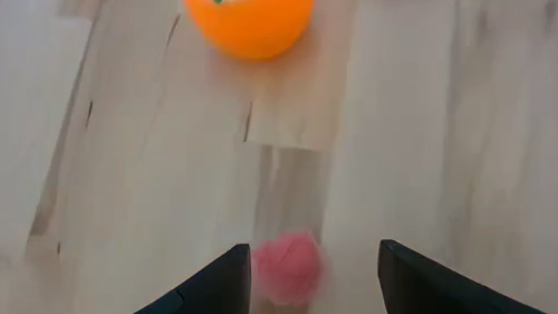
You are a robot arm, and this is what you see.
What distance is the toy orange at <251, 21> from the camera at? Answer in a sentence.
The toy orange at <251, 21> sits about 5.2 in away.
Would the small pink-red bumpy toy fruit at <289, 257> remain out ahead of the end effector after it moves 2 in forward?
no
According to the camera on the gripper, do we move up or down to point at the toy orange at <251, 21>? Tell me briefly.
Up.
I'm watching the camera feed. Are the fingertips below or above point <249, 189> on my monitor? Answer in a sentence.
The fingertips appear below point <249, 189> in the shot.
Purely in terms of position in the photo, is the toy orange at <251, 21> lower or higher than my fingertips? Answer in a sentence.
In the photo, the toy orange at <251, 21> appears higher than the fingertips.
